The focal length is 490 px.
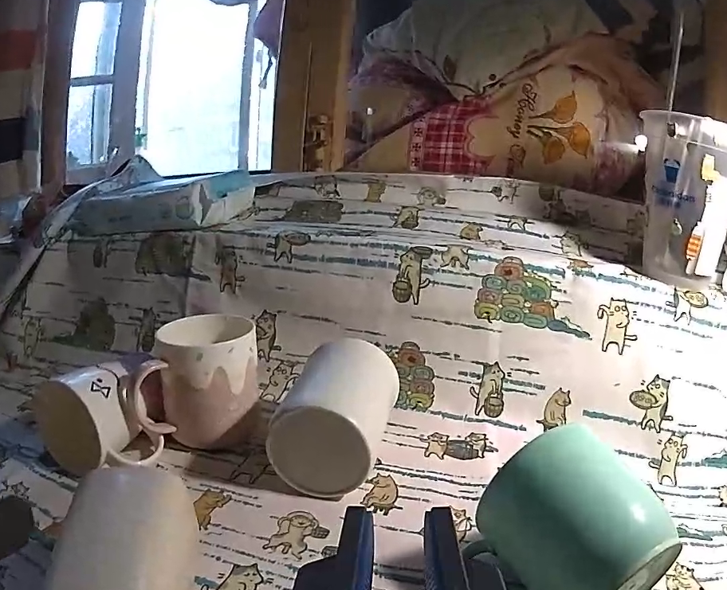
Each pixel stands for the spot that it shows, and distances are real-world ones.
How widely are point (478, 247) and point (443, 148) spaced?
0.209 metres

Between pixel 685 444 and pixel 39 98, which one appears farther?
pixel 39 98

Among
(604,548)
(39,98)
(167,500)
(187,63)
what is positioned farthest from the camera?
(187,63)

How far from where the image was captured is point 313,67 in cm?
60.7

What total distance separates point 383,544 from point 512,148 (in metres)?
0.493

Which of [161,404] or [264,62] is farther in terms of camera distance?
[264,62]

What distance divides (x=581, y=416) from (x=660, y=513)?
9.02 inches

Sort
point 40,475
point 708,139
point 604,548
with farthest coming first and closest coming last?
point 708,139 → point 40,475 → point 604,548

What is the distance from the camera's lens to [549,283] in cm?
42.4

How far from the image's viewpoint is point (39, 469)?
31.8cm

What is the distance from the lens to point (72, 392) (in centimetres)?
30.3

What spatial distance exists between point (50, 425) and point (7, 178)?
44.8 cm

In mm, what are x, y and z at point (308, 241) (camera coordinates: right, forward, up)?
(-55, 487, 54)

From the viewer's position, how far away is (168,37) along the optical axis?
1.707m

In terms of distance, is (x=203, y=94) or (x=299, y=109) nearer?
(x=299, y=109)

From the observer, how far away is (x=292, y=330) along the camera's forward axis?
1.626 feet

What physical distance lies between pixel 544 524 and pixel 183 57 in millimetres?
2118

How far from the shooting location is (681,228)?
1.212ft

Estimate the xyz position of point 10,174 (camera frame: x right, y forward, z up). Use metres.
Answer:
(-0.498, 0.553, 0.200)

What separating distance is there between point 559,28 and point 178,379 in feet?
1.957

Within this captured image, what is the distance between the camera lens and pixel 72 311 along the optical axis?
0.572 m

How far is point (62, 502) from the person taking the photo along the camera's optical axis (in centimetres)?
28.4

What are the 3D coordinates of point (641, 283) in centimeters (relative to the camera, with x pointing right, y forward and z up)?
(25.1, 39.9, 2.1)
